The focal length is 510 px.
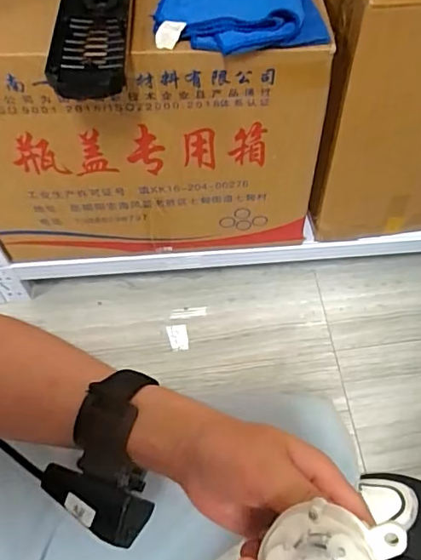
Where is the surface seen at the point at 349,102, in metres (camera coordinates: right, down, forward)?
(0.218, -0.279, 0.765)

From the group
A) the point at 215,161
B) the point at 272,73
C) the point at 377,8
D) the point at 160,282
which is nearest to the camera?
the point at 377,8

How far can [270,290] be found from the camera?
1.189m

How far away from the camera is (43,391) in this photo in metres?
0.343

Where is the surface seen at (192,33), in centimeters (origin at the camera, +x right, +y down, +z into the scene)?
(-2.3, -33.5, 68.4)

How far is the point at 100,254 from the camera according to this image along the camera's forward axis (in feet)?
3.522

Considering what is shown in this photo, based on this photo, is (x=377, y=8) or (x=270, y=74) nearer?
(x=377, y=8)

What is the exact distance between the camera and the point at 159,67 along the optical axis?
2.297ft

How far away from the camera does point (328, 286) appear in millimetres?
1193

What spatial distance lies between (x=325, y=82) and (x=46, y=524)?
644mm

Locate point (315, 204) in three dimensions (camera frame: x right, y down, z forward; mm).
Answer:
(213, -153, 999)

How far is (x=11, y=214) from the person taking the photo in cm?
95.3

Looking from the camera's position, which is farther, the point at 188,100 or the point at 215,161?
the point at 215,161

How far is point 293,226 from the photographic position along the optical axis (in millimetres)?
1024

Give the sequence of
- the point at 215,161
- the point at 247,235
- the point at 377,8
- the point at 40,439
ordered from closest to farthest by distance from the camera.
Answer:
the point at 40,439 < the point at 377,8 < the point at 215,161 < the point at 247,235

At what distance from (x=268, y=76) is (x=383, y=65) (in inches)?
6.77

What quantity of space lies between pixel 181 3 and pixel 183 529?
683 millimetres

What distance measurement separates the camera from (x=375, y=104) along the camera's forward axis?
78.0cm

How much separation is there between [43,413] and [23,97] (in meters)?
0.549

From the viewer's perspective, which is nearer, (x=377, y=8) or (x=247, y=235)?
(x=377, y=8)

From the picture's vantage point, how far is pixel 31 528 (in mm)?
395

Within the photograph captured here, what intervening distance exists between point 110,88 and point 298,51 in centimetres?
26.3

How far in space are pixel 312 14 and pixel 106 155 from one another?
1.254 feet
